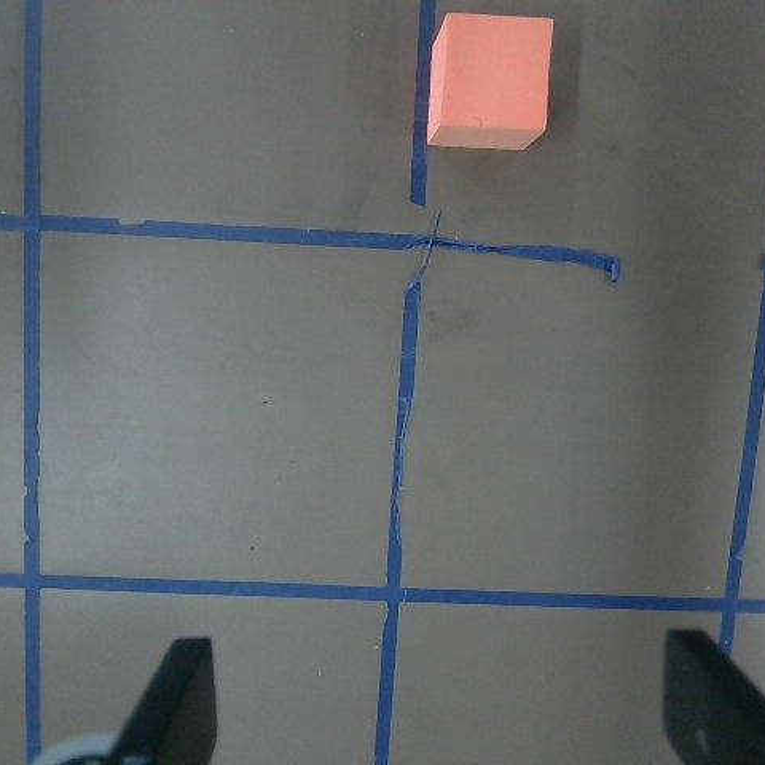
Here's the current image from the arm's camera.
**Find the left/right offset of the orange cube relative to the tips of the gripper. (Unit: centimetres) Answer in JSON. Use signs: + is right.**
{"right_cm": 5}

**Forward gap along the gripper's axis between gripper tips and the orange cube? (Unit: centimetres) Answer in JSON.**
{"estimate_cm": 27}

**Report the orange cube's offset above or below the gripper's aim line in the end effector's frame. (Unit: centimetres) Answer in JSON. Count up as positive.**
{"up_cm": 21}

